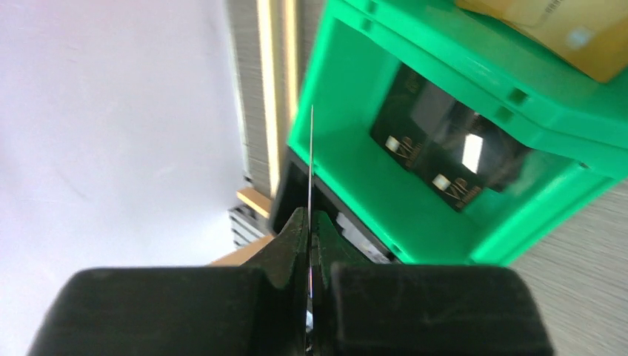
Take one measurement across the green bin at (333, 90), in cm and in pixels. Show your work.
True size ≈ 18.8 cm
Opposite edges: (300, 96), (618, 182)
Size in pixels = √((618 - 300)² + (182 - 96)²) = 329 px
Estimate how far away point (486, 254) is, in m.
0.209
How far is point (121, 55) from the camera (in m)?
0.408
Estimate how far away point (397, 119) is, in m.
0.264
